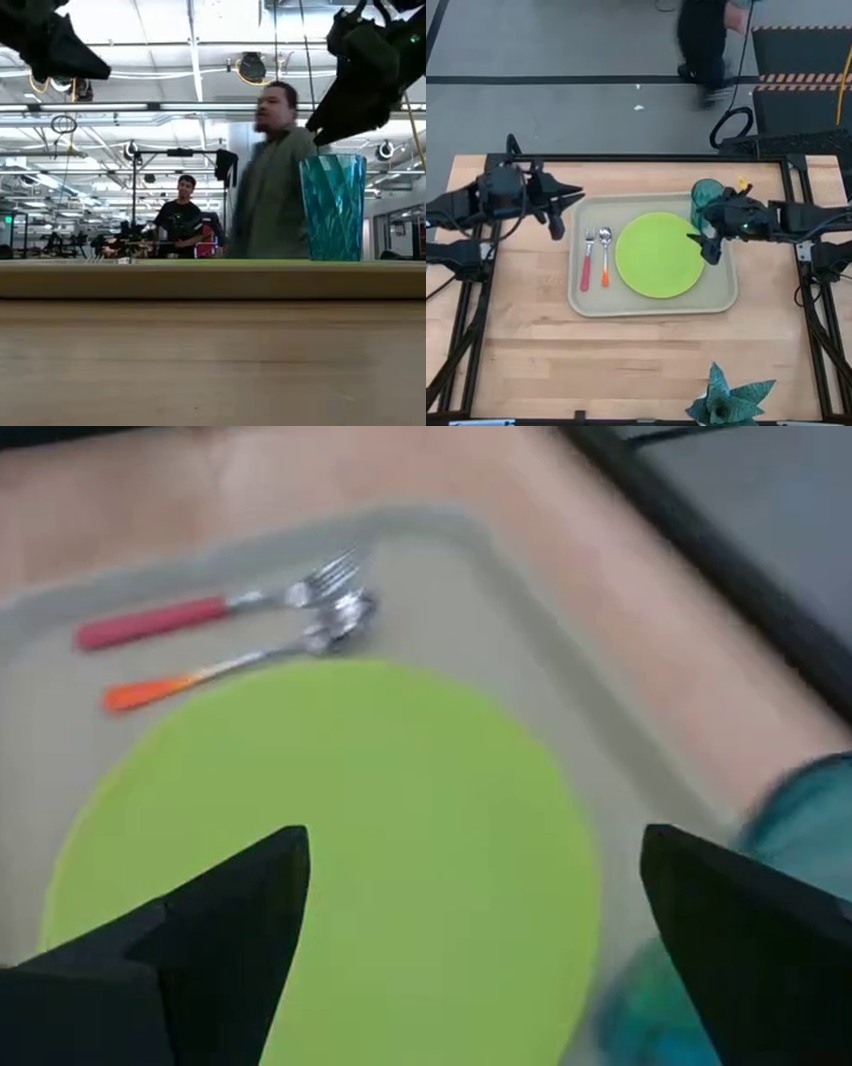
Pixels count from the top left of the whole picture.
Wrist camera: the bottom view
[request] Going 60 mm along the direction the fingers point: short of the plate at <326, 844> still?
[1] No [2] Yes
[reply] [2]
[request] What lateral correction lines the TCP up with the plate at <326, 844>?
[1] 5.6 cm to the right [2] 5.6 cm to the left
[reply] [2]
